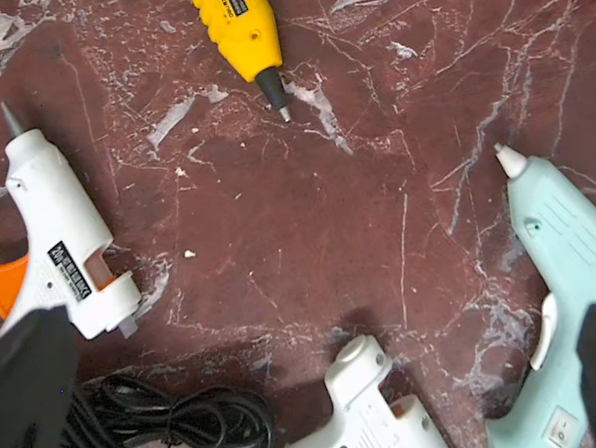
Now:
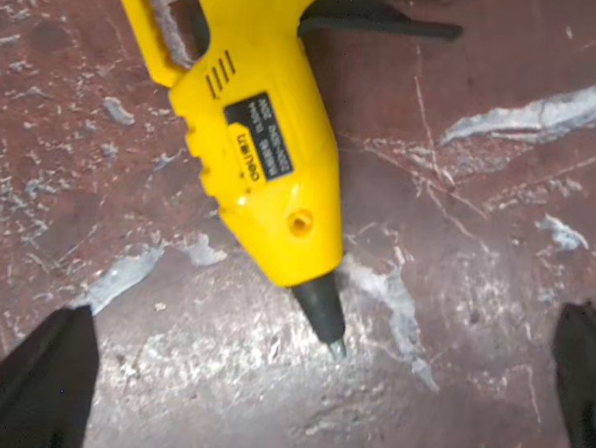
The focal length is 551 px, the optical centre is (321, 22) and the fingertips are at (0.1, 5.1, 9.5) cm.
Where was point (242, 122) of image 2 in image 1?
out of view
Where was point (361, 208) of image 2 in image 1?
[294, 55]
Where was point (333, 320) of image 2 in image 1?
[284, 103]
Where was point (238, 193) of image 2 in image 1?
[224, 25]
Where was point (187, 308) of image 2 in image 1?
[209, 128]
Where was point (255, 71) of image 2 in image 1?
out of view
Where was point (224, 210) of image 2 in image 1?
[218, 44]
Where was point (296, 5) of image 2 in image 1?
out of view
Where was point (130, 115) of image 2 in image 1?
[173, 28]
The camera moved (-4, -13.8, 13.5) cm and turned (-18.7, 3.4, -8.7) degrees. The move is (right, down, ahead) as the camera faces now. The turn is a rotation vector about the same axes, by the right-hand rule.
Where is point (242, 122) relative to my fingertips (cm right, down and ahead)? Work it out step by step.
Same point in image 1: out of view, so can't triangulate
Depth ≈ 13.4 cm
Right of the camera = (x - centre x) × depth / focal length = (242 - 321) × 13.4 / 551 = -1.9 cm
Down from the camera = (y - centre y) × depth / focal length = (122 - 22) × 13.4 / 551 = 2.4 cm
Offset = (right, down, depth) - fingertips = (-1.9, 2.4, 13.4) - (0.1, 5.1, 9.5) = (-2.0, -2.7, 3.9) cm
If I closed now, would that point be between the fingertips? no
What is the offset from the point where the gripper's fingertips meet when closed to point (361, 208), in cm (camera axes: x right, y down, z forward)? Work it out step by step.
Same point in image 1: (294, 55)
Lens distortion: small
With the camera's turn undone = (294, 55) rotated by (18.7, -3.4, 8.7) degrees = (269, -135)
Disparity in y = -135 - 208 = -343 px
Pixels from centre = -135 - 22 = -157 px
Depth = (focal length × move down - pixels from centre × move ahead) / disparity = (551 × (-13.8) - (-157) × 13.5) / (-343) = (-7603.8 - (-2119.5)) / (-343) = -5484.3 / (-343) = 16.0 cm
Right of the camera ≈ 1.2 cm
Down from the camera ≈ 5.0 cm
Offset = (right, down, depth) - fingertips = (1.2, 5.0, 16.0) - (0.1, 5.1, 9.5) = (1.1, -0.1, 6.5) cm
If I closed now, would that point be between the fingertips? no
